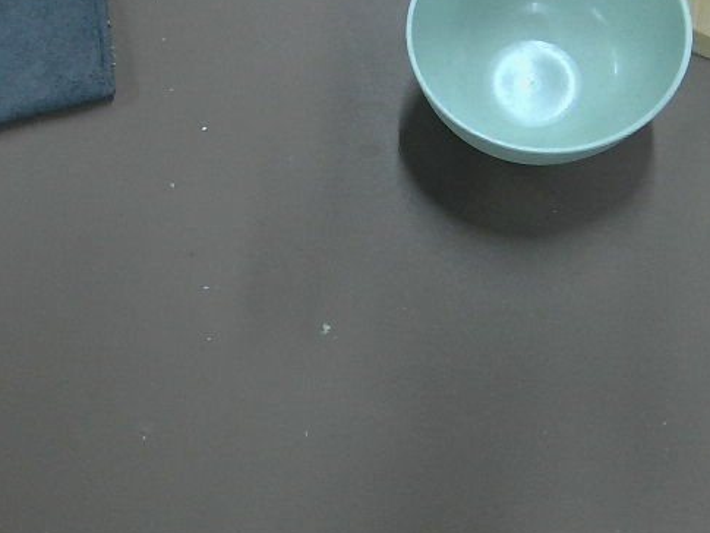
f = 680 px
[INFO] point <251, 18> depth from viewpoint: 0.404 metres
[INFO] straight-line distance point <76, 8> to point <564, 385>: 0.355 metres
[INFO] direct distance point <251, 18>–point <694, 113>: 0.259 metres
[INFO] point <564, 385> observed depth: 0.330 metres
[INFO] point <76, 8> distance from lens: 0.409 metres
